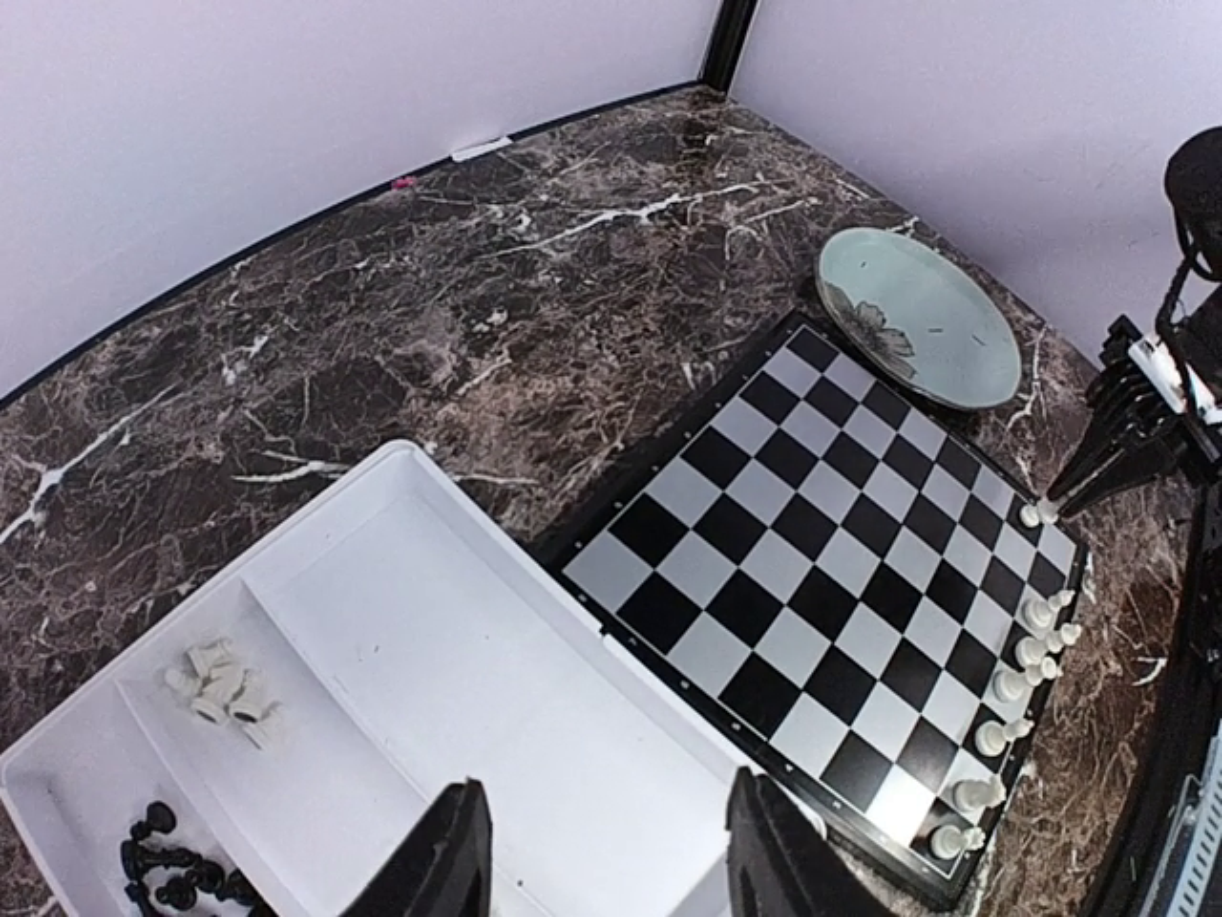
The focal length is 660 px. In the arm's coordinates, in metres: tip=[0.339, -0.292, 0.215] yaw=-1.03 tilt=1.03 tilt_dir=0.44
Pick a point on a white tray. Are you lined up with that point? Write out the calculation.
White tray: at (426, 658)
Where the gripper would land if it went straight down: (529, 839)
Error right in the image ≈ -0.051 m
Error up in the image ≈ 0.082 m
Image right, in the arm's axes = (cos(yaw), sin(yaw)) = (cos(-1.03), sin(-1.03)) = (0.515, -0.857)
Image up, in the arm's axes = (-sin(yaw), cos(yaw)) = (0.857, 0.515)
Move = error right · image right + error up · image up = -0.051 · (0.515, -0.857) + 0.082 · (0.857, 0.515) = (0.044, 0.086) m
Goal = tip + move = (0.339, -0.292) + (0.044, 0.086) = (0.383, -0.206) m
Length of the move = √(0.044² + 0.086²) = 0.097 m
Lined up (within 0.02 m)? 0.097 ≥ 0.02, so no
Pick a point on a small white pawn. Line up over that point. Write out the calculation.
Small white pawn: at (948, 841)
Where the gripper would land if it went straight down: (529, 839)
Error right in the image ≈ 0.201 m
Error up in the image ≈ -0.019 m
Image right, in the arm's axes = (cos(yaw), sin(yaw)) = (cos(-1.03), sin(-1.03)) = (0.515, -0.857)
Image up, in the arm's axes = (-sin(yaw), cos(yaw)) = (0.857, 0.515)
Move = error right · image right + error up · image up = 0.201 · (0.515, -0.857) + (-0.019) · (0.857, 0.515) = (0.087, -0.182) m
Goal = tip + move = (0.339, -0.292) + (0.087, -0.182) = (0.426, -0.474) m
Length of the move = √(0.087² + (-0.182)²) = 0.202 m
Lined up to begin with (within 0.02 m)? 0.202 ≥ 0.02, so no
